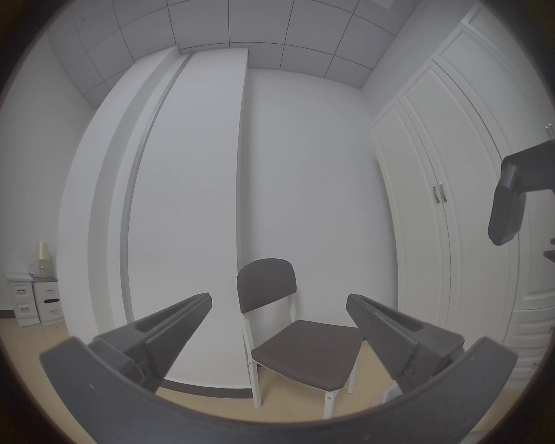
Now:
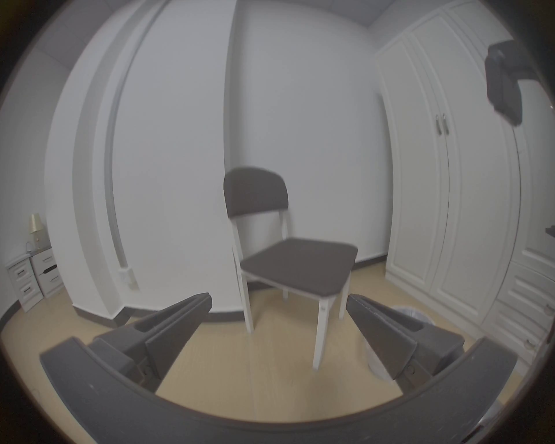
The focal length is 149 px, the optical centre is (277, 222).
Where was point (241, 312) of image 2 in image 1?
[249, 390]
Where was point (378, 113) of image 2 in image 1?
[377, 182]
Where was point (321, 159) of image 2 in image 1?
[326, 238]
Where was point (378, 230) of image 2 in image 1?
[386, 296]
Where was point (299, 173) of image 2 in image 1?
[305, 253]
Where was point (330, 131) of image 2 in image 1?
[333, 209]
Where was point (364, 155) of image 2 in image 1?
[367, 227]
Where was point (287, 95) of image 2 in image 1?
[293, 177]
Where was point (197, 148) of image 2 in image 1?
[211, 240]
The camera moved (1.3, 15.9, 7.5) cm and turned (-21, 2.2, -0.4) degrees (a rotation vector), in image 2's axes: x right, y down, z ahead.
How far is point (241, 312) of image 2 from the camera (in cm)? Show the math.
Same point in image 1: (249, 390)
Lens distortion: too large to triangulate
Estimated depth ≈ 71.9 cm
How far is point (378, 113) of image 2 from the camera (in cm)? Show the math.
Same point in image 1: (377, 182)
Lens distortion: too large to triangulate
Estimated depth ≈ 94.4 cm
